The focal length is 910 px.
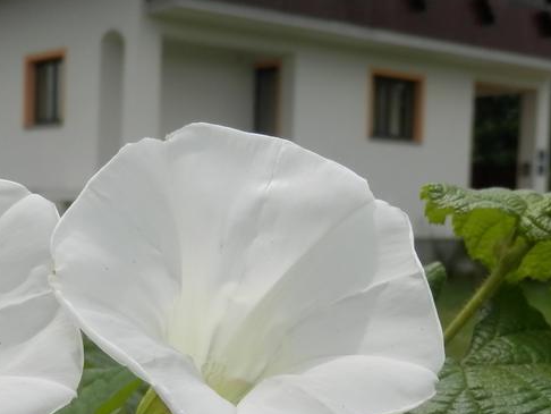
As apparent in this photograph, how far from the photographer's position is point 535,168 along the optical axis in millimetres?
14781

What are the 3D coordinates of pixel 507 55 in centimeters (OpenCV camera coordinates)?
(327, -216, 1336)

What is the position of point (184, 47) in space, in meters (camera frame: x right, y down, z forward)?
(-1.19, -2.07, 11.85)

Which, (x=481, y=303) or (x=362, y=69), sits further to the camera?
(x=362, y=69)

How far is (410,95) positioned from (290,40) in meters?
2.59

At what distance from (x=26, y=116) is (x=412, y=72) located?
5.45 metres

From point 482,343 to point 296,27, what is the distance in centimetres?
1069

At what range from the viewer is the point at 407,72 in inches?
522

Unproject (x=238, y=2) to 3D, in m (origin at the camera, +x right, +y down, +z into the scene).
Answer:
(-0.42, -2.27, 10.24)

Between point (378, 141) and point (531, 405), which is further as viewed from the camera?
point (378, 141)

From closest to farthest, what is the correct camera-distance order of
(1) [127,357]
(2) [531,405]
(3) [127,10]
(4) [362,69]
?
(1) [127,357], (2) [531,405], (3) [127,10], (4) [362,69]

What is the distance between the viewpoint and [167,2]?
32.4 ft

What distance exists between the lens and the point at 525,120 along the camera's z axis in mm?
15316

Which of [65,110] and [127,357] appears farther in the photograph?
[65,110]

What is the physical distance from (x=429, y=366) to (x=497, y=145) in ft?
64.4

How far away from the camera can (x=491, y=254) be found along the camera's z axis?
64 cm

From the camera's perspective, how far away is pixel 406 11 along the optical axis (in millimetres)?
12001

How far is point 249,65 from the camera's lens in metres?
12.6

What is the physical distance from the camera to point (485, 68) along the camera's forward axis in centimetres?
1424

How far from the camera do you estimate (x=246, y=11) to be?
1031 centimetres

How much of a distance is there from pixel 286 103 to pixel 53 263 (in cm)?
1150

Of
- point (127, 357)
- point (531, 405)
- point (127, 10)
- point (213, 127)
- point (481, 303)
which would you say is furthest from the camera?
point (127, 10)

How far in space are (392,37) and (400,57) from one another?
4.44 feet
